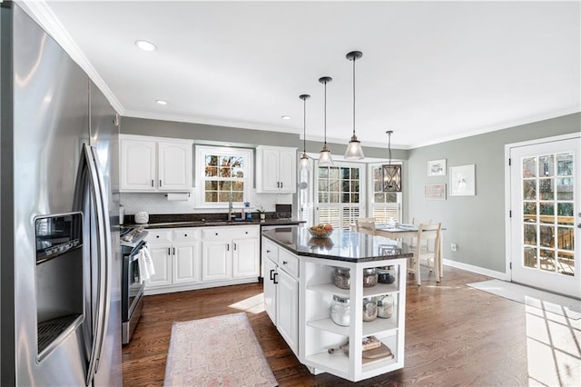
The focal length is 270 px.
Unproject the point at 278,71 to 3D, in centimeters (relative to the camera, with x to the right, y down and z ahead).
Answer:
(-12, -120, 266)

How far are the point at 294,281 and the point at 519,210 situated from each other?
419cm

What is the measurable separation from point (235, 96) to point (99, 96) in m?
2.29

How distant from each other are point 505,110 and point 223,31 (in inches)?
155

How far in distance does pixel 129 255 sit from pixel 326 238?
1858mm

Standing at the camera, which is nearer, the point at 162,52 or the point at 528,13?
the point at 528,13

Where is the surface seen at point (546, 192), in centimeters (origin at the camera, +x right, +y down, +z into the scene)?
(373, -2, 395)

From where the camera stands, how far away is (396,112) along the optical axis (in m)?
3.92

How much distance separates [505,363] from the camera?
2.19 m

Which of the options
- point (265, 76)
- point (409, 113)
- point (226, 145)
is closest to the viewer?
point (265, 76)

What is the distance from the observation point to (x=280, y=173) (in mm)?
4660

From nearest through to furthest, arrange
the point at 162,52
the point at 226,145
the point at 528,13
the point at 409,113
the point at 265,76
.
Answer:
the point at 528,13 → the point at 162,52 → the point at 265,76 → the point at 409,113 → the point at 226,145

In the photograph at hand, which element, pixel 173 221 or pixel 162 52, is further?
pixel 173 221

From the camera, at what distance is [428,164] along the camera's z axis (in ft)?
19.1

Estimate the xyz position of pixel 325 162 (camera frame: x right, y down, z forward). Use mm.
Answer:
(407, -365, 3148)

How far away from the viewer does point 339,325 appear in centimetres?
196

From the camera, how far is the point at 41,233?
2.65 ft

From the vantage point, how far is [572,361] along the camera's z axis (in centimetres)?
223

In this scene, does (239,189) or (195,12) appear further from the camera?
(239,189)

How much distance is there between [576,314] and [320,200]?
404 cm

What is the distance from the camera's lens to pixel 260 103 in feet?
11.7

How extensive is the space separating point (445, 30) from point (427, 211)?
15.1 ft

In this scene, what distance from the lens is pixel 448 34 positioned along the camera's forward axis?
202cm
